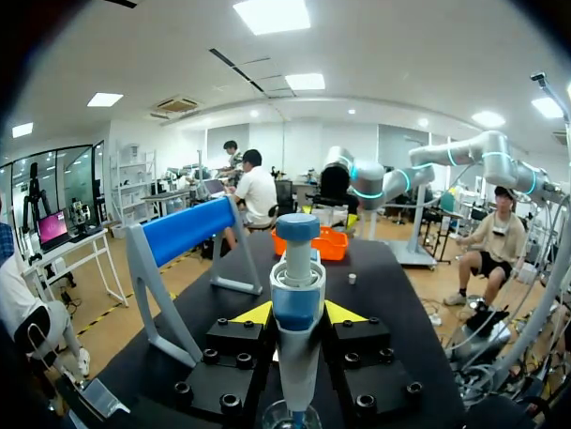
Give me the range from the camera to the point at 137,199.
(A) 8.4 feet
(B) 12.1 feet
(C) 5.9 feet
(D) 17.4 feet

(B)

Is it the point at 311,301 or the point at 358,123 that's farther from the camera?
(A) the point at 358,123
(B) the point at 311,301

(A)

In this picture, how far from the camera is the point at 264,206?
(A) 7.2 feet
(B) 4.1 feet
(C) 22.2 feet
(D) 12.6 feet

(A)

Distance of the point at 175,156 from the lens?
(A) 16.8 feet
(B) 4.7 feet
(C) 8.9 feet
(D) 2.5 feet

(A)

How far is the point at 157,336 from me, looking through this camera?
(A) 1.0 feet
(B) 0.5 feet

(A)

What's the depth to the point at 326,382?
(A) 0.4 feet
(B) 0.8 feet
(C) 0.6 feet

(B)

